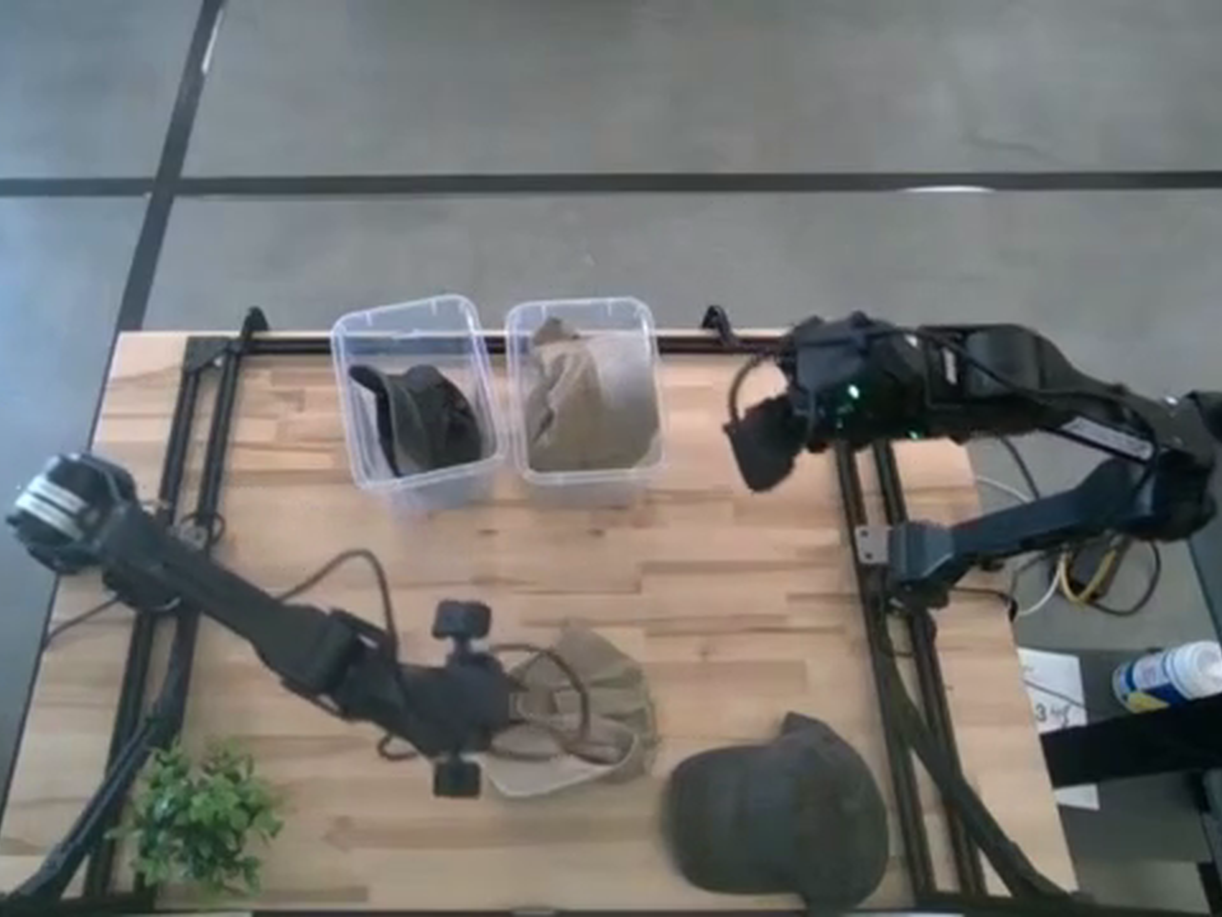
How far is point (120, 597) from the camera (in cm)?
90.5
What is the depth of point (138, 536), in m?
0.641
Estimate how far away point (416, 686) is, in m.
0.651
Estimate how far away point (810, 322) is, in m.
0.699
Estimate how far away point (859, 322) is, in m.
0.601
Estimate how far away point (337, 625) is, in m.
0.689
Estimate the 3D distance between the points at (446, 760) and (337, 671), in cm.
15.2
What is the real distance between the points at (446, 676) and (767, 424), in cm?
36.4
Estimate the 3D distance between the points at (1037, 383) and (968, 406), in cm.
4.6
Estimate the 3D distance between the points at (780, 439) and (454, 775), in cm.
42.0
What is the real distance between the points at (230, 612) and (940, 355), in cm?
58.8
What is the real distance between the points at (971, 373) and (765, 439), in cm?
15.8
